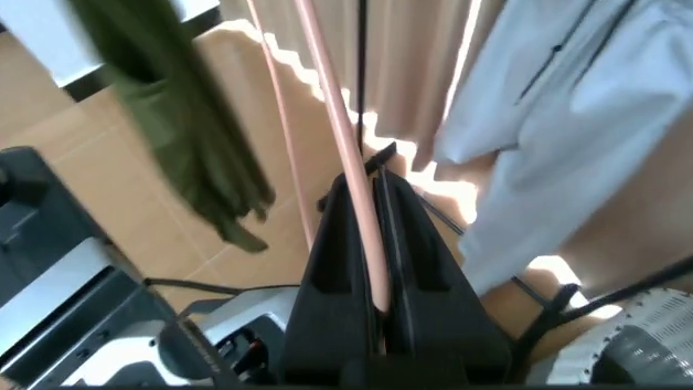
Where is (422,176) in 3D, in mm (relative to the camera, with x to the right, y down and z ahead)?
(287, -69, 1360)

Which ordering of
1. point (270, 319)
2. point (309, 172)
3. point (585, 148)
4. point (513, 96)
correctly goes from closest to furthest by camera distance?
point (585, 148), point (513, 96), point (270, 319), point (309, 172)

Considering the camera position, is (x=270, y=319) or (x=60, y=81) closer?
(x=270, y=319)

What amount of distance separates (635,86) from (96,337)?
0.595m

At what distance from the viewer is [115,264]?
0.402m

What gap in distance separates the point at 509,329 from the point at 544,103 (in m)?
0.812

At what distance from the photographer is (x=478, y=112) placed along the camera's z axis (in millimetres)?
840

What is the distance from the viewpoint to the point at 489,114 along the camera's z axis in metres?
0.790

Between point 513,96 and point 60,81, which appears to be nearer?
point 513,96

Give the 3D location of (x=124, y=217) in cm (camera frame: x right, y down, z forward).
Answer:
(-80.6, 8.1, 130.1)

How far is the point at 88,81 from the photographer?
152.7cm

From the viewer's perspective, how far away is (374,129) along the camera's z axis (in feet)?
4.682

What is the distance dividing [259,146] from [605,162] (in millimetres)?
1224

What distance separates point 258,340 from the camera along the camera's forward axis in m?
0.851

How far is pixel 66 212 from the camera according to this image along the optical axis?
1.388 ft

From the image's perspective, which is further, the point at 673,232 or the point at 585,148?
the point at 673,232

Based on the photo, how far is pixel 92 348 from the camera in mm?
376

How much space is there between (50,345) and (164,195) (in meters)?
1.047

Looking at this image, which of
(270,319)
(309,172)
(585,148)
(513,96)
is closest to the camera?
(585,148)

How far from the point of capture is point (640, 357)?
0.773m

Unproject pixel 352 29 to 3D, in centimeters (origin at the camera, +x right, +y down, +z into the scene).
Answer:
(2.2, -53.0, 116.0)

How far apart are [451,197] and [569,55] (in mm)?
877

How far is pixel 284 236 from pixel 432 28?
2.590 feet
